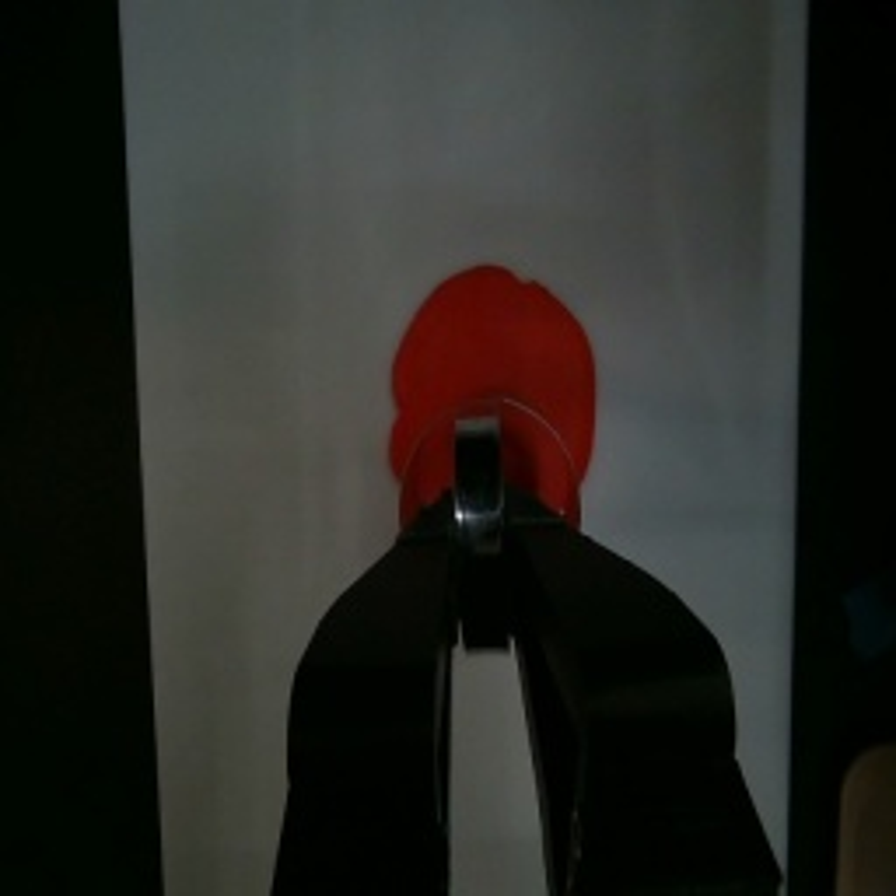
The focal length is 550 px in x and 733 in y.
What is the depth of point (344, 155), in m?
0.222
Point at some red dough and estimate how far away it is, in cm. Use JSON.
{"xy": [488, 341], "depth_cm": 22.3}
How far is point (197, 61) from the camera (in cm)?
22.0
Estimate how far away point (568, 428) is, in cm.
22.4
